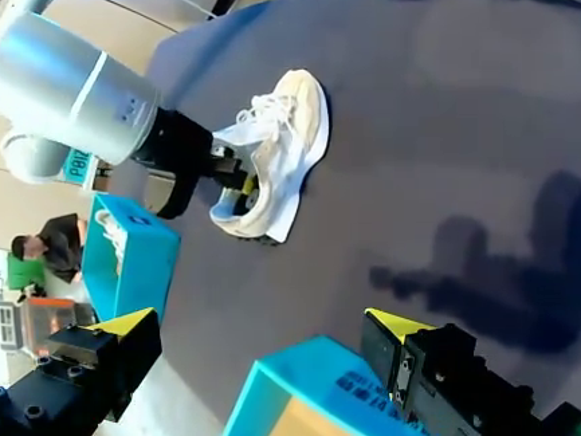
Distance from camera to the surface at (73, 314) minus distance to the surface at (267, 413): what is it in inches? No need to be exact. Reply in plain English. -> Close to 97 inches.
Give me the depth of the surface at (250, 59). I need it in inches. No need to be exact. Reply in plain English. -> Around 22 inches.
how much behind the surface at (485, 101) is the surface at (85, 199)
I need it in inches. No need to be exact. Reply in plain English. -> 74 inches, approximately.
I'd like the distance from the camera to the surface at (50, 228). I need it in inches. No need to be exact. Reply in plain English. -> The surface at (50, 228) sits about 61 inches away.
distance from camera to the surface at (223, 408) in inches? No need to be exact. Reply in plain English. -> Around 20 inches.
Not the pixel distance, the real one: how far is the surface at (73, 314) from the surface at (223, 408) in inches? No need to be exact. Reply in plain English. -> approx 146 inches
